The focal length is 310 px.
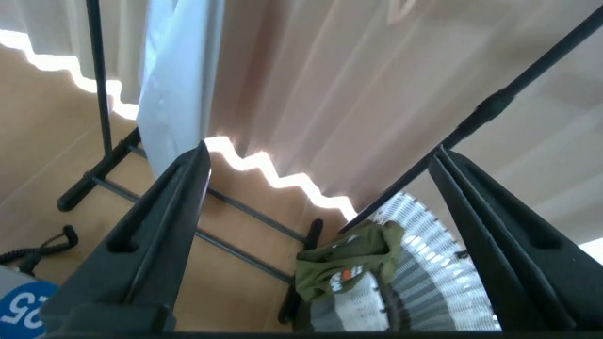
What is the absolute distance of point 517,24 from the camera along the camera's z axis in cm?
64.2

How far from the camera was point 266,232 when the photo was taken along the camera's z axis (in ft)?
3.51

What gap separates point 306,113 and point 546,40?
610 mm

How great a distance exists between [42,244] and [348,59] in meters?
0.96

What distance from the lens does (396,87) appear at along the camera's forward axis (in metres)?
0.81

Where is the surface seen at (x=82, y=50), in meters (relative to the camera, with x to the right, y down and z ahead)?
(-0.656, -0.364, 0.904)

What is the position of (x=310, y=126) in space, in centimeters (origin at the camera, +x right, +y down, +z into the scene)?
(3.6, -14.3, 99.1)

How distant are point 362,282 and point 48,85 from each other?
3.774 ft

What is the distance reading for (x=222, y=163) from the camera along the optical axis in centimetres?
112.2

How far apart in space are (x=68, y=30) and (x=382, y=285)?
1097mm

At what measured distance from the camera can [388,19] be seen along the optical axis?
678 mm

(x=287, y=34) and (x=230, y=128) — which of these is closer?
(x=287, y=34)

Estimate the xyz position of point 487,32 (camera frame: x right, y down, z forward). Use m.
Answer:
(0.415, -0.305, 0.660)

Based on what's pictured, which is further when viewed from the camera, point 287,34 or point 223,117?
point 223,117

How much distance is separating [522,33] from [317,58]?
0.47 m

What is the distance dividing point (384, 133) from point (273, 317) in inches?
26.47

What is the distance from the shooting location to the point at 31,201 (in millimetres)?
852

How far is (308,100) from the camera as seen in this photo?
2.974 feet

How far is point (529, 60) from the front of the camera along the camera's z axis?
69.9cm

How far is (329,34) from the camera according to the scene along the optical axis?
0.73m
